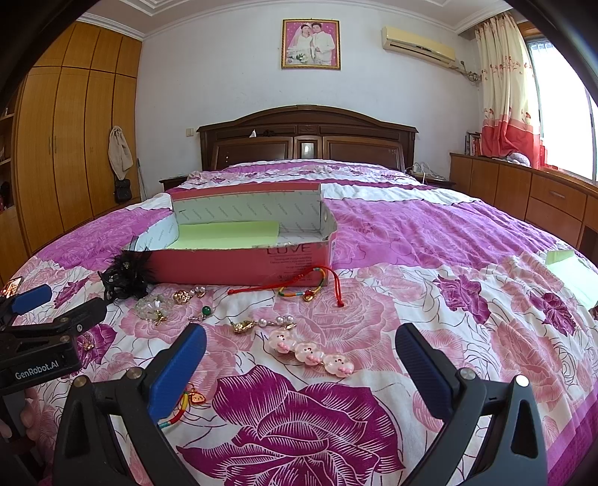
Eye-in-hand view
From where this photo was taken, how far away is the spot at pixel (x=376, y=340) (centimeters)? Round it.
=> 17 centimeters
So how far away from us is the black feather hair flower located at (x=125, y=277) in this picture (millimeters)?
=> 215 millimeters
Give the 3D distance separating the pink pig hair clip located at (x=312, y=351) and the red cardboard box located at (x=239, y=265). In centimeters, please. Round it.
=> 12 centimeters
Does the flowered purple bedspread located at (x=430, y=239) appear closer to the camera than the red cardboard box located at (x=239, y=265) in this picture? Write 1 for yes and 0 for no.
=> 0
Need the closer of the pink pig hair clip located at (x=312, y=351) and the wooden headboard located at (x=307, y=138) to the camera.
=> The pink pig hair clip
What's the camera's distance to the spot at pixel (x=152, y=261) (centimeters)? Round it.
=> 24 centimeters
